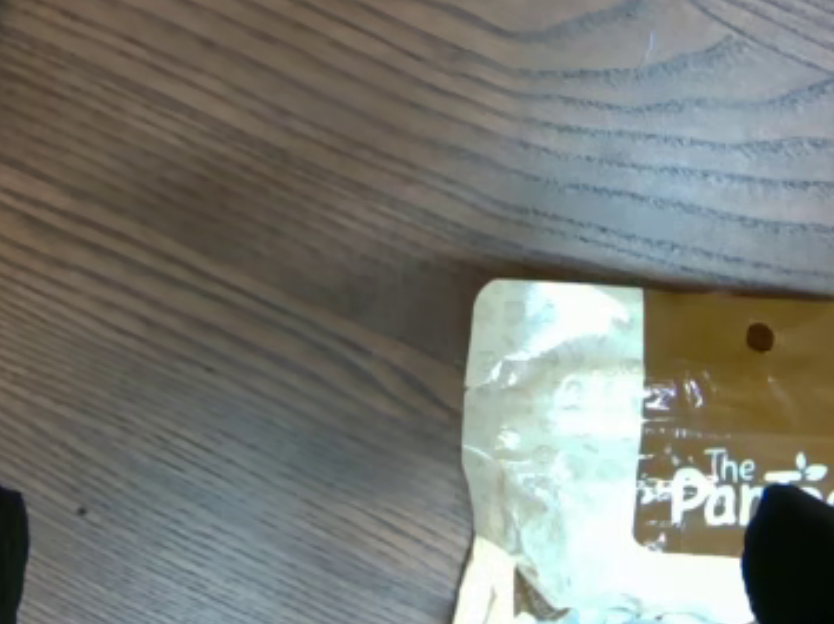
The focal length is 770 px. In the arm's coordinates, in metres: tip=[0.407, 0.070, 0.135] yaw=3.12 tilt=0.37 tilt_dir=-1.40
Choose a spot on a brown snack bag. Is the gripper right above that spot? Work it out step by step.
Brown snack bag: pixel (663, 401)
Going straight down, the gripper lands at: (405, 316)
Gap right in the image ≈ 0.065 m
Gap up in the image ≈ -0.013 m
Image right, in the arm's axes = (cos(yaw), sin(yaw)) = (cos(3.12), sin(3.12)) = (-1.000, 0.022)
Image up, in the arm's axes = (-sin(yaw), cos(yaw)) = (-0.022, -1.000)
Move = gap right × image right + gap up × image up = 0.065 × (-1.000, 0.022) + (-0.013) × (-0.022, -1.000) = (-0.065, 0.014) m
New position = tip + move = (0.407, 0.070) + (-0.065, 0.014) = (0.342, 0.084) m
Length of the move = √((-0.065)² + 0.014²) = 0.066 m
Lined up (within 0.02 m)? 0.066 ≥ 0.02, so no
